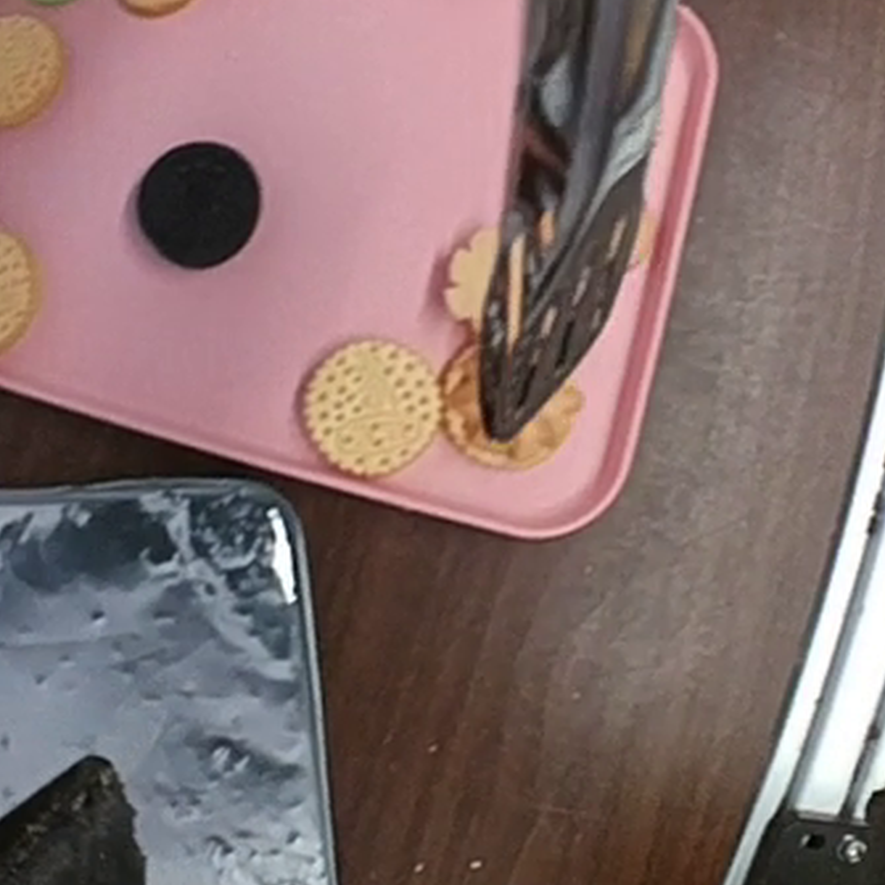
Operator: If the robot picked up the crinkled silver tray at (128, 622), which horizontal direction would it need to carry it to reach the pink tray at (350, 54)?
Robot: right
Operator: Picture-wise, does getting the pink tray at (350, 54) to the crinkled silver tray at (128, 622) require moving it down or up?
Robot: down
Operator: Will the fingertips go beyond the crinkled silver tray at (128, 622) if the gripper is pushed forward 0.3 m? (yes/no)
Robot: yes
